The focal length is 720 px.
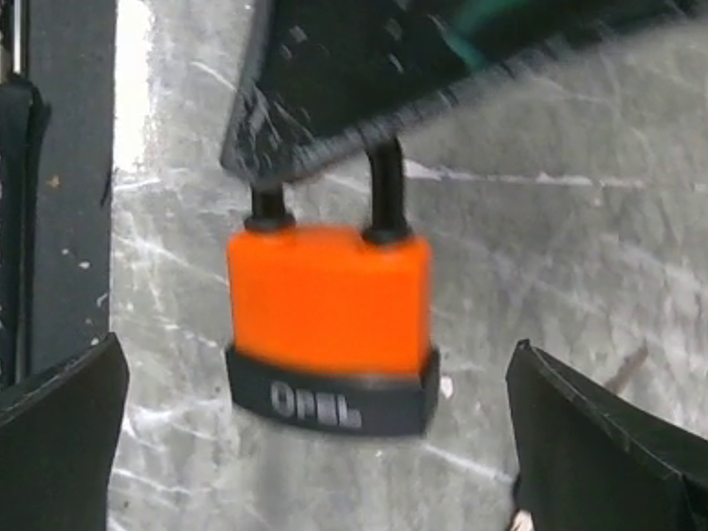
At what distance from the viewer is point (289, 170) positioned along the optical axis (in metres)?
0.134

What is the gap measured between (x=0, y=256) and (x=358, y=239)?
18.5cm

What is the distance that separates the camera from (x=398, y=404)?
145 millimetres

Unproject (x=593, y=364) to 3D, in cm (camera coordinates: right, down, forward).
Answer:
(9.9, 4.1, 29.7)

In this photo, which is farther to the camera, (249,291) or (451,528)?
(451,528)

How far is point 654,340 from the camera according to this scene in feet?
0.982

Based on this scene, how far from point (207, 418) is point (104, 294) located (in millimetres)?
63

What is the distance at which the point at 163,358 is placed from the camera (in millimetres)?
277

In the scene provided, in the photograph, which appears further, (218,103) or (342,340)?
(218,103)

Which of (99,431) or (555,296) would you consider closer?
(99,431)

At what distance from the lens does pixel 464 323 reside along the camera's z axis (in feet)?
0.951

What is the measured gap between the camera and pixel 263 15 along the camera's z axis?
0.408ft

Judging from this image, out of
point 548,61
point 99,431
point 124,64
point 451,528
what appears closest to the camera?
point 548,61

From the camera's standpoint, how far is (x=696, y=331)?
0.301 meters

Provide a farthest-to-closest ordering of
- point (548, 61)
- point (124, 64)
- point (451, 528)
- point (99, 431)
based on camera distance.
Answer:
point (451, 528) > point (124, 64) > point (99, 431) > point (548, 61)

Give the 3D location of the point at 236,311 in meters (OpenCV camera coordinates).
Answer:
(-0.025, 0.010, 0.149)

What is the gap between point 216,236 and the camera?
27.8 cm

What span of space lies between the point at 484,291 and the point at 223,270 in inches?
4.10

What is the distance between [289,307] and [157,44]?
17.1 centimetres

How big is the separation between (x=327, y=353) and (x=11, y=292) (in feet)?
0.591

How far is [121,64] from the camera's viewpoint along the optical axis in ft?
0.891

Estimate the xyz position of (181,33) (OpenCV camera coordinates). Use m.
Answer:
(-0.066, -0.089, 0.274)

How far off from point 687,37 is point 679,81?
0.018 meters
